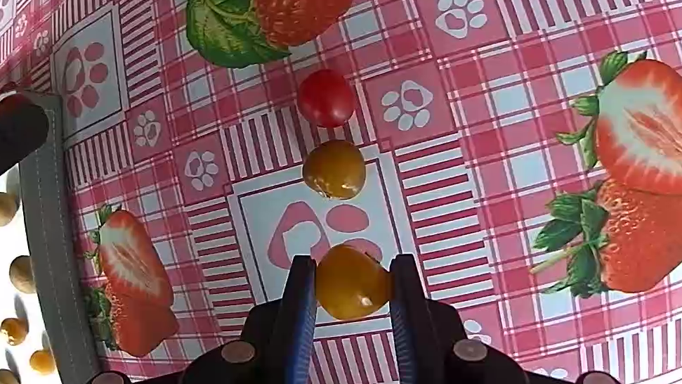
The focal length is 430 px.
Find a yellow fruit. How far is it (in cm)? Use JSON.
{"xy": [351, 282], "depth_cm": 11.3}
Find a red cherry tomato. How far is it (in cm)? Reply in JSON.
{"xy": [324, 91], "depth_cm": 15.3}
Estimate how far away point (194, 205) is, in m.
0.192
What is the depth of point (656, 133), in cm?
12.9
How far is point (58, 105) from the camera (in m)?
0.222
